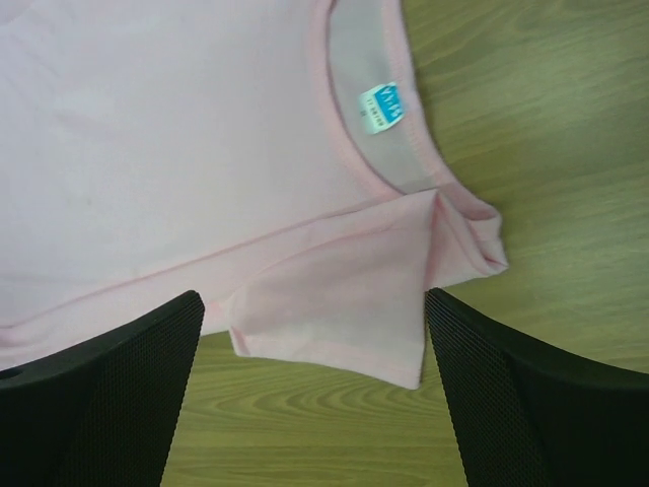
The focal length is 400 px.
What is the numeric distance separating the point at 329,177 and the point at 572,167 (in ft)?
0.469

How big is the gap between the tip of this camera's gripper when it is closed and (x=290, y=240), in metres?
0.144

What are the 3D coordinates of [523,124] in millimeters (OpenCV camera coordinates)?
(109, -68, 220)

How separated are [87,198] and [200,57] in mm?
175

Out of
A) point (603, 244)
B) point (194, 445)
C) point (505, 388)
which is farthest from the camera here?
point (194, 445)

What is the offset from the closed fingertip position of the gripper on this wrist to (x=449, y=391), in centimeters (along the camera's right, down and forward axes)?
(4.4, 2.6, -2.4)

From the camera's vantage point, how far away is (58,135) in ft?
1.160

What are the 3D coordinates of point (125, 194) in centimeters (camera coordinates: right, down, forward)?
(-17.3, -4.5, 34.2)

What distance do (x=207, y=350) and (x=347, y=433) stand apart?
14.1 cm

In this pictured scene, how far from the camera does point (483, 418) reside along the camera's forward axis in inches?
3.86

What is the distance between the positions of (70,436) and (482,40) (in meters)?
0.245

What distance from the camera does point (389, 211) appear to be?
0.823 feet

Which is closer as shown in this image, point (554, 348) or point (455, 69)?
point (554, 348)

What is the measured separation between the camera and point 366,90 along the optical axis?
245 mm

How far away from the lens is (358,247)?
0.825 feet

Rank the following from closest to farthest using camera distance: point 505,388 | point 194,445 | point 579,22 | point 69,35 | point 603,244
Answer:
1. point 505,388
2. point 579,22
3. point 603,244
4. point 69,35
5. point 194,445

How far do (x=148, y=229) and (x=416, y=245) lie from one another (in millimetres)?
230

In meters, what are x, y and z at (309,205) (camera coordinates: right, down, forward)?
(-0.012, -0.029, 0.280)

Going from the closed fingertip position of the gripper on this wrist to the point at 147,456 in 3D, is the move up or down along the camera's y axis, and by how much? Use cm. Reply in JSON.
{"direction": "down", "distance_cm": 3.7}

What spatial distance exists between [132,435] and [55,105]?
35.4 centimetres

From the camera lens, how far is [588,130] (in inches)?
8.26

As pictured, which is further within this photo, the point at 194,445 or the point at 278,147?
the point at 194,445

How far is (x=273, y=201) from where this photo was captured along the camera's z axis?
0.290 metres

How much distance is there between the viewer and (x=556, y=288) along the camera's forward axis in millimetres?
237

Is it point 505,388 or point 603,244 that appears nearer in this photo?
point 505,388

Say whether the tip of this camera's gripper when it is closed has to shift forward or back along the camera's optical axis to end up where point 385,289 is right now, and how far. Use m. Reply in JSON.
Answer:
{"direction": "forward", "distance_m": 0.112}

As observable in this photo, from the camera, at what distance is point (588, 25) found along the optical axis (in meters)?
0.198
